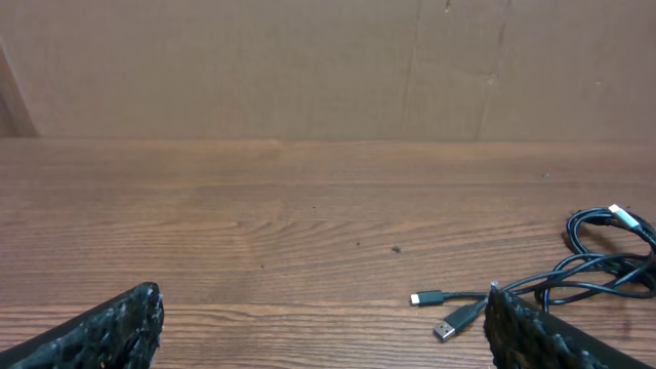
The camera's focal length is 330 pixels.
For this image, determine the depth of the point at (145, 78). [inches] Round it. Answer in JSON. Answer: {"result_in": 22}
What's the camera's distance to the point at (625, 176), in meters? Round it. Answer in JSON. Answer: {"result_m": 0.52}
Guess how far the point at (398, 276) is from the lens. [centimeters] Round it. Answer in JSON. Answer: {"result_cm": 33}
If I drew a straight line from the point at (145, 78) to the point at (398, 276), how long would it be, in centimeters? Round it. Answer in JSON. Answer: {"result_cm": 52}
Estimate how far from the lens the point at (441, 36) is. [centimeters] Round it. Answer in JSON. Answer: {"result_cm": 54}
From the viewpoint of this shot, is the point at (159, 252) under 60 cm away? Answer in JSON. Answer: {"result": true}
